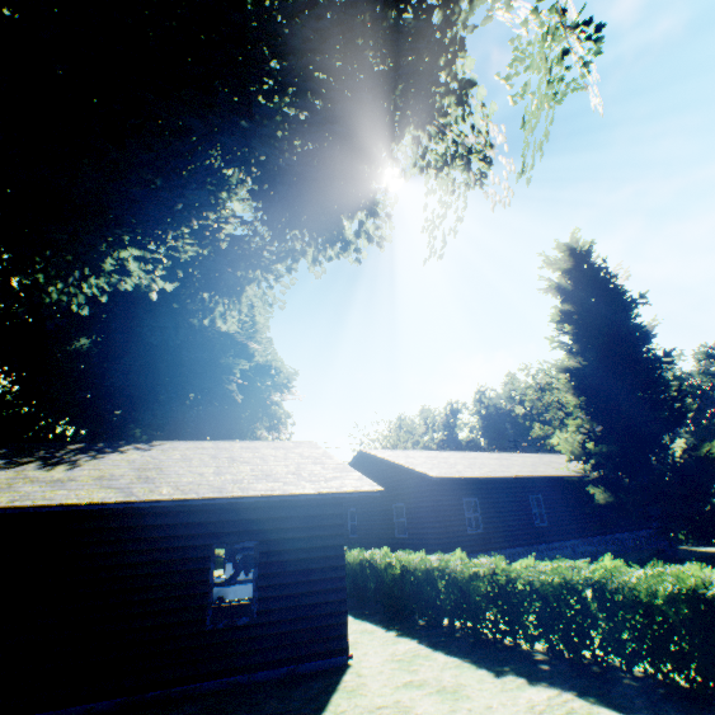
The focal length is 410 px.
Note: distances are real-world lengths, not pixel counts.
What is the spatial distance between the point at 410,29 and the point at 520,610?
567 inches

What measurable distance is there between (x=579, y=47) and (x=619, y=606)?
12762mm

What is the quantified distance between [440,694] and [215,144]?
10159mm

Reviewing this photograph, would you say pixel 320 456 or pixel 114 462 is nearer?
pixel 114 462

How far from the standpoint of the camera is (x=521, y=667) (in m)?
8.63

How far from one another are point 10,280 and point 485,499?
2175cm

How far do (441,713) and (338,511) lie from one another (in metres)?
4.49

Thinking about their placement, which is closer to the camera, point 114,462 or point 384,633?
point 114,462

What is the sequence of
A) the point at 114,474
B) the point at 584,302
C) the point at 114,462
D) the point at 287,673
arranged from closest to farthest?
the point at 287,673 < the point at 114,474 < the point at 114,462 < the point at 584,302

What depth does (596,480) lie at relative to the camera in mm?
23679

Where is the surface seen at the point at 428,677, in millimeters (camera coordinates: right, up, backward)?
(1423, -6393, -8445)

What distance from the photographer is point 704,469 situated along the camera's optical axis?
20.2m

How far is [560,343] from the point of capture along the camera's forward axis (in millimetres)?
26857

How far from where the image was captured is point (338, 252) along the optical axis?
10647mm

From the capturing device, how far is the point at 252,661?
8848mm

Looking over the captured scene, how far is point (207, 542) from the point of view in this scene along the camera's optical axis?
9.31 meters

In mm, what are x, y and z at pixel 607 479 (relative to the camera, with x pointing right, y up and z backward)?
(14145, -6859, -23310)

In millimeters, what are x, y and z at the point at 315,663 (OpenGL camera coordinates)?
(-910, -6613, -9124)

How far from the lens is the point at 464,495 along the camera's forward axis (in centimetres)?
2079

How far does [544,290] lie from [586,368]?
6847 mm

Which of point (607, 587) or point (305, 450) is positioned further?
point (305, 450)

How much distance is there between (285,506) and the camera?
1014 cm

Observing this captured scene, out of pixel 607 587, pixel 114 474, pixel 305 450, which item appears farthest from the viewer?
pixel 305 450
